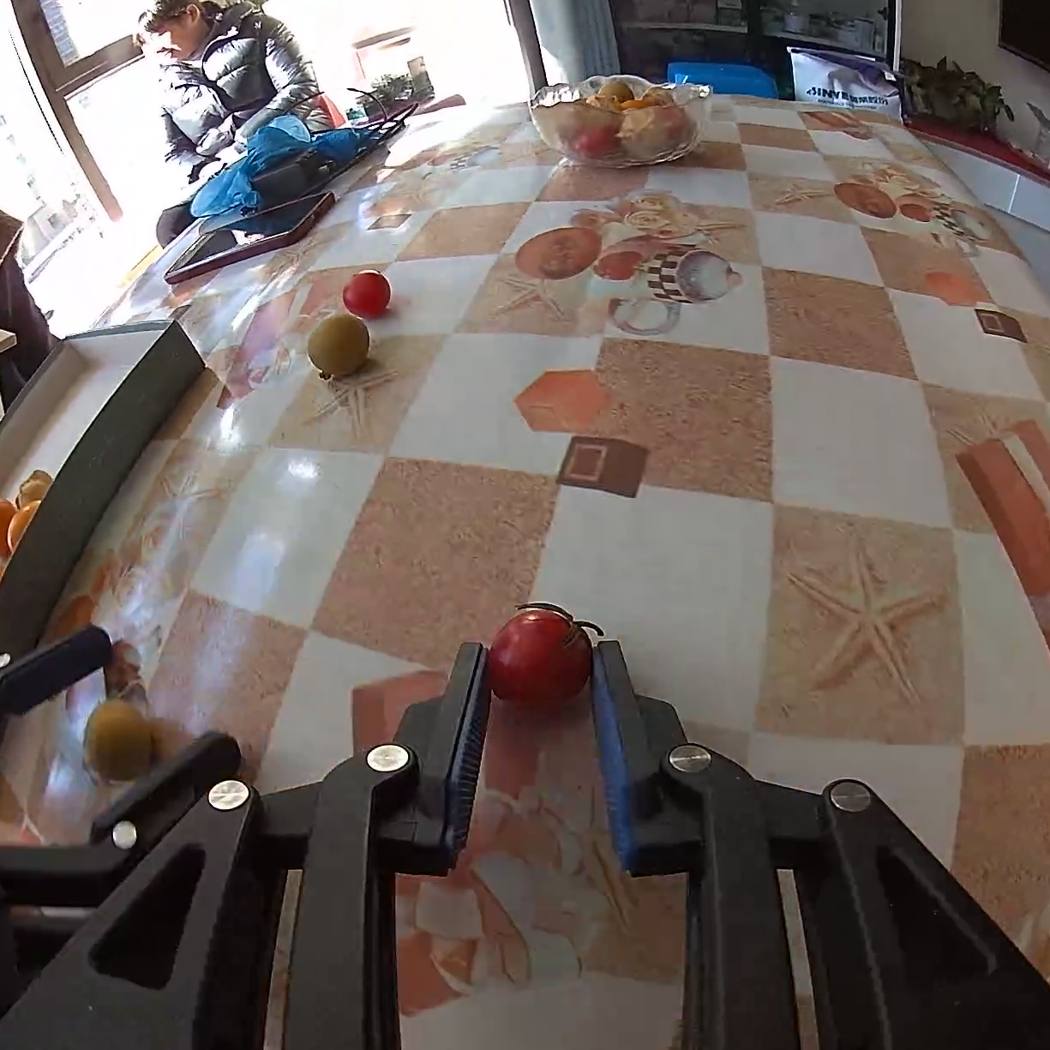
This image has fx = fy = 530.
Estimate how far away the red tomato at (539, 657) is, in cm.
12.1
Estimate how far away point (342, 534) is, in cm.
16.4
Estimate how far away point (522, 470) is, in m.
0.165
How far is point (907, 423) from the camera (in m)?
0.150
